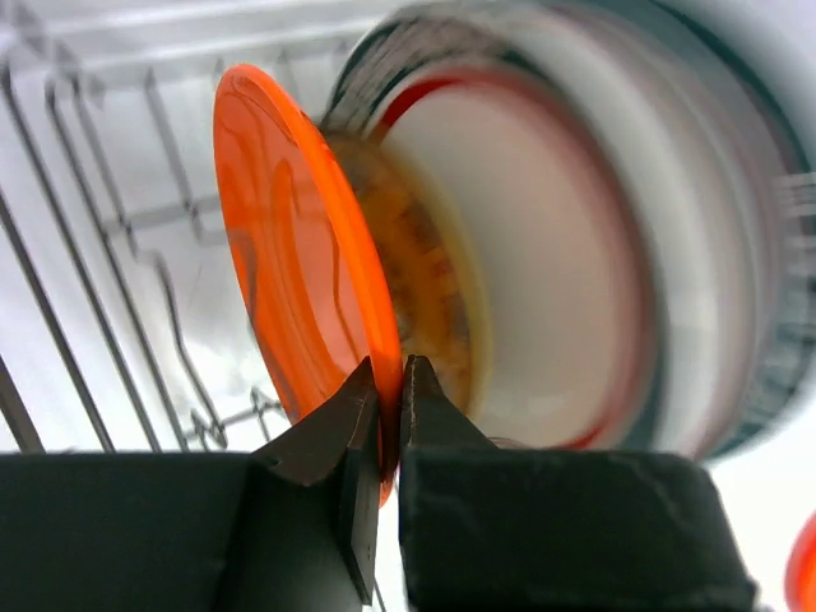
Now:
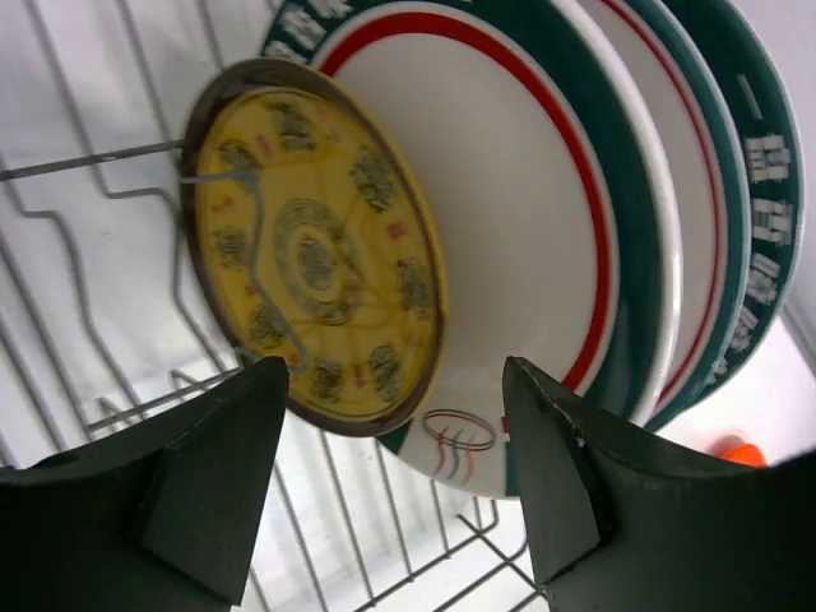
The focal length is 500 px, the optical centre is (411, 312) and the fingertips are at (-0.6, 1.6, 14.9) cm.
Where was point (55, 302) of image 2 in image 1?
[157, 331]
